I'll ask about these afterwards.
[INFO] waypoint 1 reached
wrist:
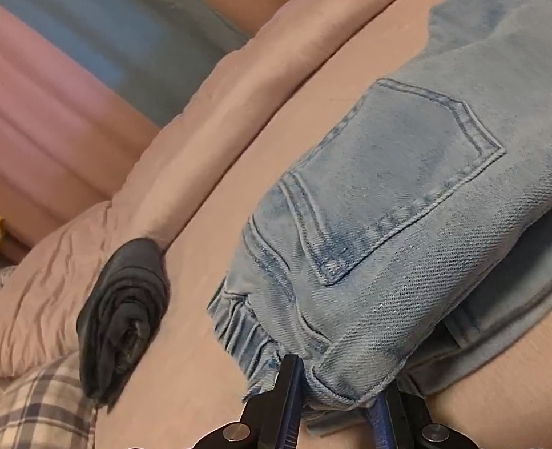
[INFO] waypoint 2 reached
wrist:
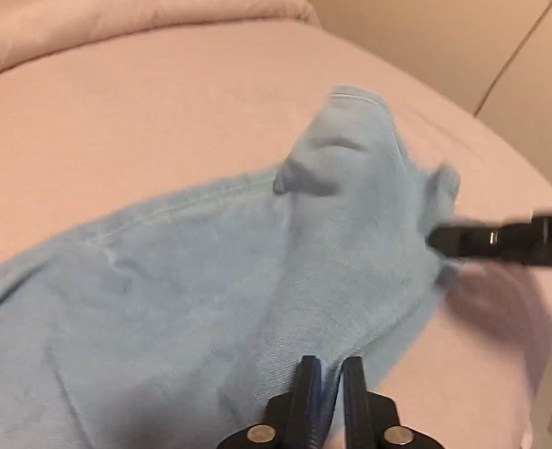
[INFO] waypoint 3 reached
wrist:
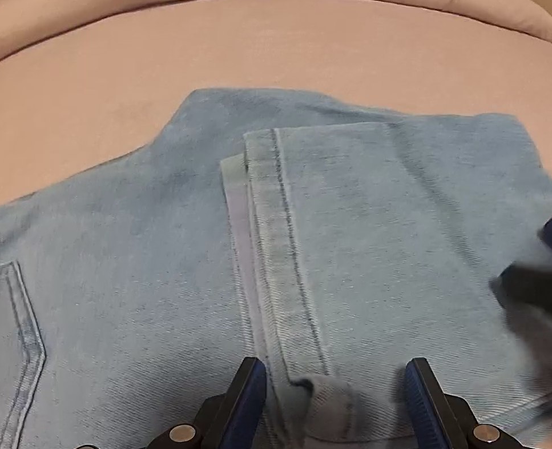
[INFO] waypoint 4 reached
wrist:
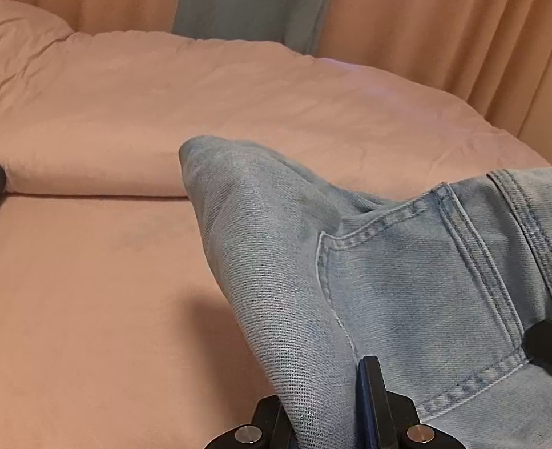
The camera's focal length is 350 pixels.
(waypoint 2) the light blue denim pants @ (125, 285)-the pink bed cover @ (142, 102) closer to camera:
The light blue denim pants
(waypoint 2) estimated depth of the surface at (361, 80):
49 cm
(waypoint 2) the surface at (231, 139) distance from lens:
31 cm
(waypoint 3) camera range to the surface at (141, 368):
11 cm
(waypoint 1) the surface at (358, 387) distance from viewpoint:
9 cm
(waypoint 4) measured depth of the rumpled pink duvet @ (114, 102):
43 cm
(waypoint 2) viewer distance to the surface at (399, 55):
76 cm
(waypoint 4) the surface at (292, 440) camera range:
8 cm
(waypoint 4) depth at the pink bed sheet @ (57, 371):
20 cm
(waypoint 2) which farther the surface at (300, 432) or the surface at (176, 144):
The surface at (176, 144)
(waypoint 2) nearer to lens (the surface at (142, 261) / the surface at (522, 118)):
The surface at (142, 261)
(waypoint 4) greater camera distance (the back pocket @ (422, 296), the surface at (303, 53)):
The surface at (303, 53)
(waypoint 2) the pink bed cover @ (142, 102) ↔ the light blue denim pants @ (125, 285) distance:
25 cm
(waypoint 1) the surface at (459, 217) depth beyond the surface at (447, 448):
3 cm
